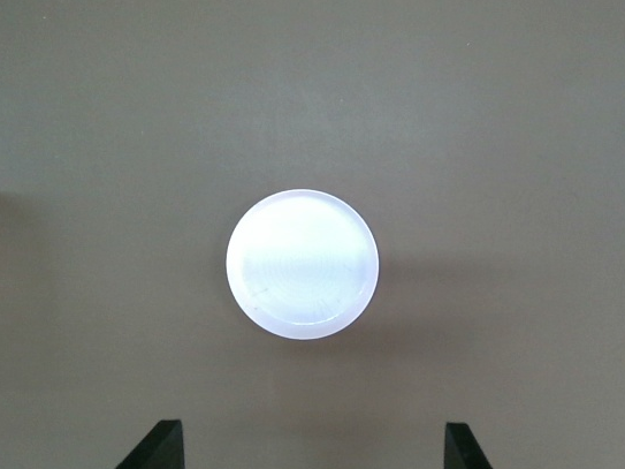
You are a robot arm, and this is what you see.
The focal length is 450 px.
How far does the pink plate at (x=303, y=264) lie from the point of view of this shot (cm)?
approx. 54.6 cm
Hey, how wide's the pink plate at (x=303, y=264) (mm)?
approx. 185 mm
